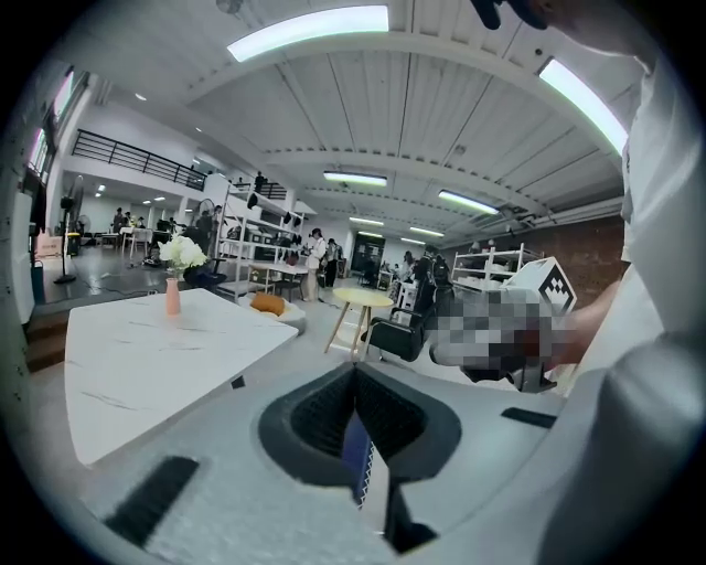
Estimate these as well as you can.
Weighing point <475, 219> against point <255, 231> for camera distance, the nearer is point <255, 231>.
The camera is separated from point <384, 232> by 4.7 m.
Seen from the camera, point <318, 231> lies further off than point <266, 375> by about 2.1 m.
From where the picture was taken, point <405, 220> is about 4.5 m away.
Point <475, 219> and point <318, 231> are 4.0 m apart.
